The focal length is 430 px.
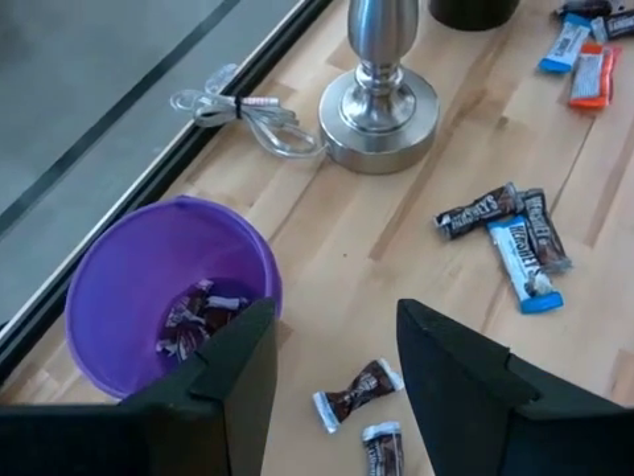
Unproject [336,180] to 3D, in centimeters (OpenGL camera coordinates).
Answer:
(2.0, 6.1, -45.7)

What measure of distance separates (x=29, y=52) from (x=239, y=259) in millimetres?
2236

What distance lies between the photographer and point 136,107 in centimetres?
173.2

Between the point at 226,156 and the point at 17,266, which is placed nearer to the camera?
the point at 226,156

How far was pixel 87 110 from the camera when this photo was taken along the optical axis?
1.756 m

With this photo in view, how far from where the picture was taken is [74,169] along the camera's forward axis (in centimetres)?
161.0

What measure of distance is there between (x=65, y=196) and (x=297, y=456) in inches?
61.39

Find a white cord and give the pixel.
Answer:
[243,109]

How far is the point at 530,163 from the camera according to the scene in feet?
1.464

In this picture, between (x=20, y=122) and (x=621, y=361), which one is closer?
(x=621, y=361)

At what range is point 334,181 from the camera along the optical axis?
456 millimetres

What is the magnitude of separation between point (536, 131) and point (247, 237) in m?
0.341

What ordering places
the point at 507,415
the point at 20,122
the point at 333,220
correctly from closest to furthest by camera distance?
the point at 507,415 < the point at 333,220 < the point at 20,122

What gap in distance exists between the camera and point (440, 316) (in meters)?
0.096

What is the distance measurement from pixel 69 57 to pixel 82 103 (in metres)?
0.333

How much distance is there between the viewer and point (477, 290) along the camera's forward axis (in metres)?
0.390

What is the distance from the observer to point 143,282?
0.360 meters

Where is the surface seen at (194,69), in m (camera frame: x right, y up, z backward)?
(-0.523, 0.718, -1.804)
